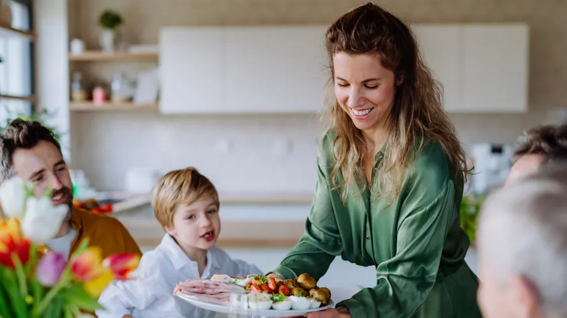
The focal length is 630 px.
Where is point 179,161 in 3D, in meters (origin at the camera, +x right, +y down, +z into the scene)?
(-0.87, 0.02, 5.24)

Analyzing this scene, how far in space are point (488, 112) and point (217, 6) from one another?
2.34m

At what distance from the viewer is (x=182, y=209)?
2.04 m

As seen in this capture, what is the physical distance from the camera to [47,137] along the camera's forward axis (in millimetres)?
1951

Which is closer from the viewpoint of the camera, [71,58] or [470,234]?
[470,234]

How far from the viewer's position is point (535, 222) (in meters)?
0.74

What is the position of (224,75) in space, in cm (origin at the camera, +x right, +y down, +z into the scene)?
(-45, -63, 474)

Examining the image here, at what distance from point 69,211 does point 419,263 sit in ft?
3.55

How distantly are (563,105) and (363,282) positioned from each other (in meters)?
2.91

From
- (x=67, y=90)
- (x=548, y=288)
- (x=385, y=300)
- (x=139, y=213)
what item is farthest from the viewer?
(x=67, y=90)

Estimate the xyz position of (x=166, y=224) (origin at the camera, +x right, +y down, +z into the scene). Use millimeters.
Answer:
(-392, 221, 2107)

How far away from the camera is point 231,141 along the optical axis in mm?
5172

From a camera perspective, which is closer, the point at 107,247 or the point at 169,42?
the point at 107,247

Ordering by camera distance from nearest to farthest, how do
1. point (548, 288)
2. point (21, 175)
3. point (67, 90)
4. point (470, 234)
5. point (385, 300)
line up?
point (548, 288)
point (385, 300)
point (21, 175)
point (470, 234)
point (67, 90)

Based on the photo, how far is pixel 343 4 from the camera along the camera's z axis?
5038 mm

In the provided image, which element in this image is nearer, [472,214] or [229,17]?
[472,214]

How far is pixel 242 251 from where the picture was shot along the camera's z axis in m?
3.24

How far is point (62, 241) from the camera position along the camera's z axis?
1.98 metres

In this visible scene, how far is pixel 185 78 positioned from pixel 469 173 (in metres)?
3.48

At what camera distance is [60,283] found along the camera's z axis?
0.91 metres

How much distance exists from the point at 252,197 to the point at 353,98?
3.34 meters

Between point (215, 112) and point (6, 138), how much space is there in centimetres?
292

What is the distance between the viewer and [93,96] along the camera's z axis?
508 cm
